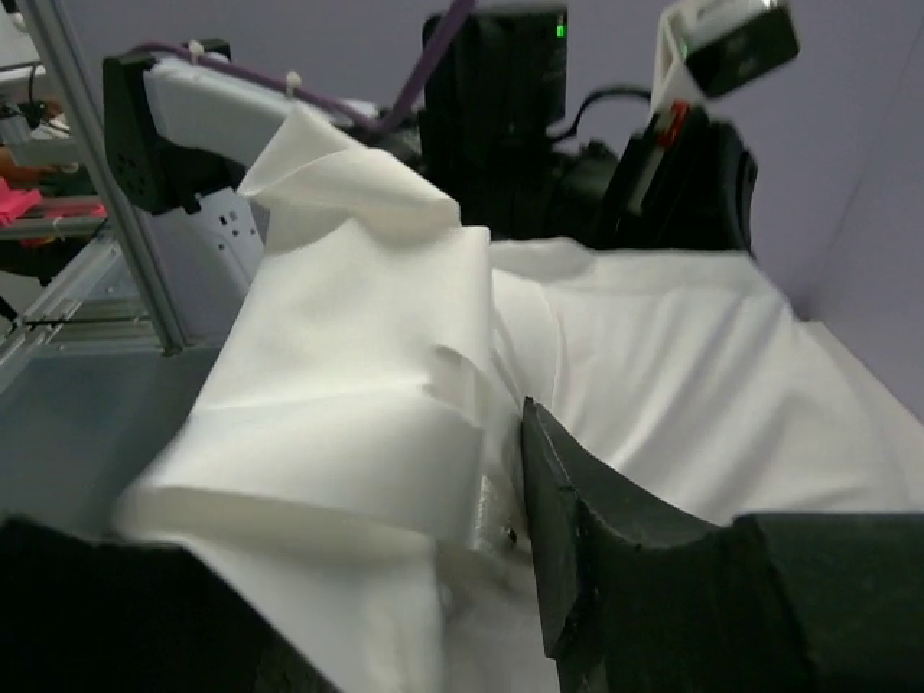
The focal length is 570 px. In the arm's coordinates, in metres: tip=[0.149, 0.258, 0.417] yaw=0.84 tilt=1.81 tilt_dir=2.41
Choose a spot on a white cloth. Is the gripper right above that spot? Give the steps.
White cloth: pixel (386, 364)
Spot straight below the gripper: (453, 413)
Gap right in the picture: about -0.011 m
Gap up in the picture: about -0.022 m (measured in the arm's xy plane; from this camera angle, the point appears above the landing spot)
Picture right, in the arm's axes = (cos(yaw), sin(yaw)) = (cos(0.84), sin(0.84)) = (0.667, 0.745)
Picture up, in the arm's axes = (-sin(yaw), cos(yaw)) = (-0.745, 0.667)
Move = gap right * picture right + gap up * picture up = -0.011 * (0.667, 0.745) + (-0.022) * (-0.745, 0.667) = (0.009, -0.023) m
Target = tip + move = (0.149, 0.258) + (0.009, -0.023) = (0.158, 0.235) m
Distance to move = sqrt(0.009^2 + (-0.023)^2) = 0.025 m
Lined up (within 0.02 m)? 0.025 >= 0.02, so no
